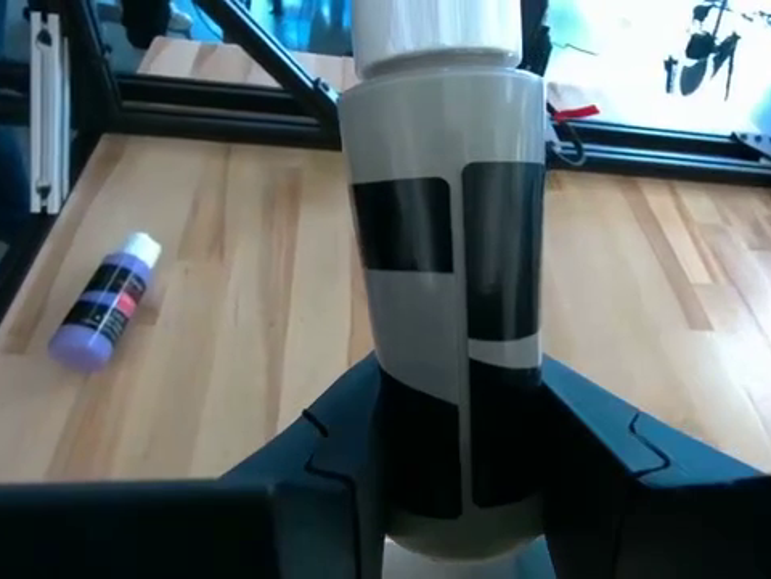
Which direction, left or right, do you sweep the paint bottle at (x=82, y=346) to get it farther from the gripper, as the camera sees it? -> Left.
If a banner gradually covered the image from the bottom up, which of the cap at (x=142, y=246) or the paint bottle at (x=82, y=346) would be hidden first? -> The paint bottle.
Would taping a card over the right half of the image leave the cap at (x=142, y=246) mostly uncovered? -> Yes.
